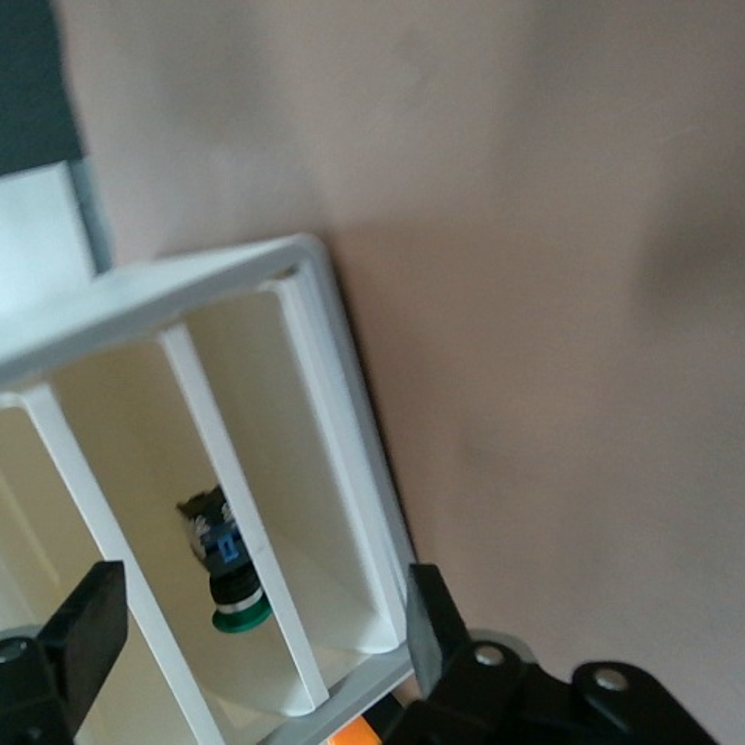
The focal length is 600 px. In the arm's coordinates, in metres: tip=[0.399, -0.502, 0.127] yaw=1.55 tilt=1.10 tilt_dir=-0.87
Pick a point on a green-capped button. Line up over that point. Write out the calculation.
Green-capped button: pixel (236, 610)
Spot straight below the gripper: (578, 406)
Offset right in the image ≈ -0.091 m
Offset up in the image ≈ -0.173 m
Image right, in the arm's axes = (cos(yaw), sin(yaw)) = (cos(1.55), sin(1.55)) = (0.021, 1.000)
Image up, in the arm's axes = (-sin(yaw), cos(yaw)) = (-1.000, 0.021)
Move = offset right × image right + offset up × image up = -0.091 × (0.021, 1.000) + (-0.173) × (-1.000, 0.021) = (0.171, -0.095) m
New position = tip + move = (0.399, -0.502) + (0.171, -0.095) = (0.570, -0.597) m
Distance to move = √(0.171² + (-0.095)²) = 0.196 m
Lined up before the move (within 0.02 m)? 0.196 ≥ 0.02, so no
